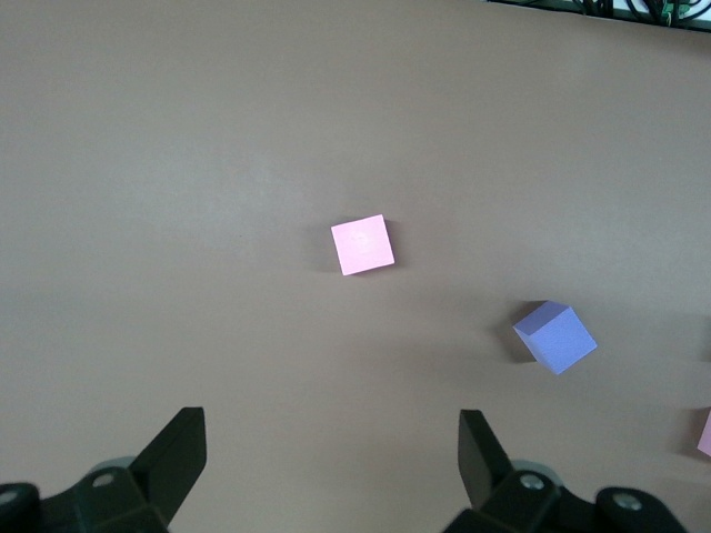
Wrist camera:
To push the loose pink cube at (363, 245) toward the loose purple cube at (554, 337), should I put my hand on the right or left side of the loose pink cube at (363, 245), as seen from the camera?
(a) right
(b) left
(b)
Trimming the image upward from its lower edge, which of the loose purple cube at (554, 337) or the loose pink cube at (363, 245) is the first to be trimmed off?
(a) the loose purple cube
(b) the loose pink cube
(a)
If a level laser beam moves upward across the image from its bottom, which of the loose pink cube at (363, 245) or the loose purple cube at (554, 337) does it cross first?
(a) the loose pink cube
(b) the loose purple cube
(b)
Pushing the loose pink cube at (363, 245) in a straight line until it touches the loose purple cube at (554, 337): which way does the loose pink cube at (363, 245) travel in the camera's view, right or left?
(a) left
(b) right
(b)
